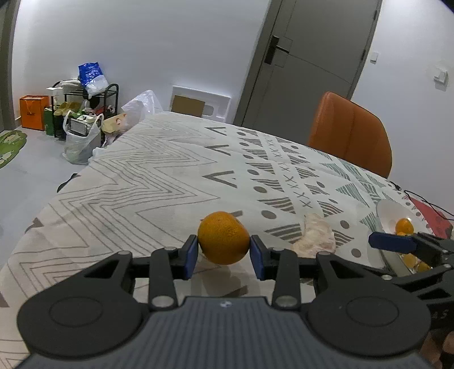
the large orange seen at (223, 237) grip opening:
3.3 cm
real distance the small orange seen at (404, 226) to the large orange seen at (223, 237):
32.6 cm
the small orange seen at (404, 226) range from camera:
25.5 cm
